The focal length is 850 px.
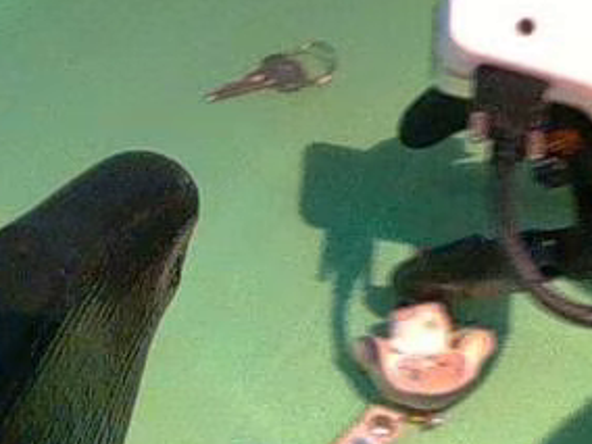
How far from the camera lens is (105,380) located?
8.2 centimetres

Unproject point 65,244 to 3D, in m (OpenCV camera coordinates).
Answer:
(-0.020, 0.002, 0.078)

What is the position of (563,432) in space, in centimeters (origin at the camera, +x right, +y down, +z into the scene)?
(10.0, 7.8, 31.7)

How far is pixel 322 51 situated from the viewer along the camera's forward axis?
0.42 meters

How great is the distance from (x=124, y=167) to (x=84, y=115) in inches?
11.22

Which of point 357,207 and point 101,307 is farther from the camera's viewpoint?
point 357,207

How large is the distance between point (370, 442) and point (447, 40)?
14.4 centimetres

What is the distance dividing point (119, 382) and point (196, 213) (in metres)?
0.03

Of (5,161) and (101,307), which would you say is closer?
(101,307)

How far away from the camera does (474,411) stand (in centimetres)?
31.5

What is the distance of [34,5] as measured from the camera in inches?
16.03

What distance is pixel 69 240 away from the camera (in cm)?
7.9

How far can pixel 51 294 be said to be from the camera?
71mm

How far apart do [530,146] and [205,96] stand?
18.6 centimetres

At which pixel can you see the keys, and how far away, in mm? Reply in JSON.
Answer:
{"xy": [417, 357], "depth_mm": 306}

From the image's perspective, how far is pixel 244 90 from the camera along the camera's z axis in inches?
15.56

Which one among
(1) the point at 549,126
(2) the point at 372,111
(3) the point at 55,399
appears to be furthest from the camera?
(2) the point at 372,111

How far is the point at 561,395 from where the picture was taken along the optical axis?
1.070ft
